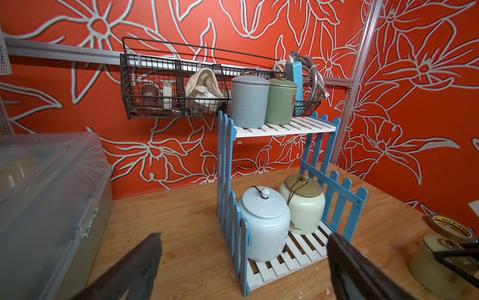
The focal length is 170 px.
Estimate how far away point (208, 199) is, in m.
0.56
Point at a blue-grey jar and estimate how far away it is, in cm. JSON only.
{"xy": [250, 86], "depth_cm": 30.8}
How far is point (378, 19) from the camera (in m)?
0.73
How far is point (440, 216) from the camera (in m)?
0.55
